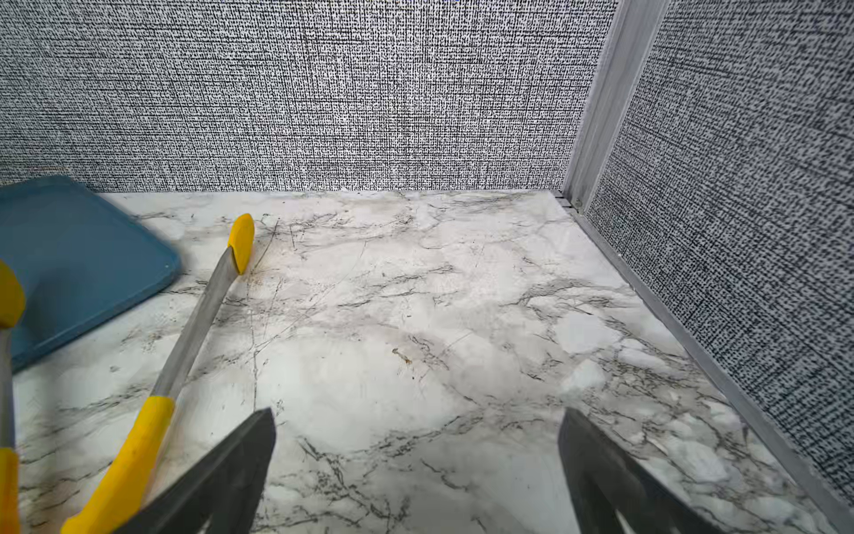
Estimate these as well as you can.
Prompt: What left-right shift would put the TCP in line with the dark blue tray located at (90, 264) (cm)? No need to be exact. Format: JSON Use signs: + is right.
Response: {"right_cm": -33}

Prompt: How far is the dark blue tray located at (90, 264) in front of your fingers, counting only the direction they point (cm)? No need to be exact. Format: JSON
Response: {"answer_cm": 20}

